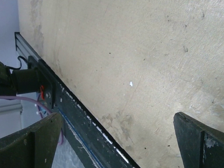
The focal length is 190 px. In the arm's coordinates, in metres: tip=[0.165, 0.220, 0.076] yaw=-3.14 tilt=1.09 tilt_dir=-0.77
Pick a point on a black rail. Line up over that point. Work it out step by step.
Black rail: pixel (74, 119)
Where the gripper would land: (172, 102)
Offset right in the picture ≈ -0.233 m
Offset up in the picture ≈ -0.087 m
Picture right, in the arm's axes = (cos(yaw), sin(yaw)) = (cos(-3.14), sin(-3.14)) = (-1.000, -0.002)
Picture up, in the arm's axes = (-sin(yaw), cos(yaw)) = (0.002, -1.000)
Move = offset right · picture right + offset up · picture up = -0.233 · (-1.000, -0.002) + (-0.087) · (0.002, -1.000) = (0.233, 0.087) m
Target = tip + move = (0.165, 0.220) + (0.233, 0.087) = (0.398, 0.307) m
Distance to move = √(0.233² + 0.087²) = 0.249 m
Already lined up (within 0.02 m)? 0.249 ≥ 0.02, so no
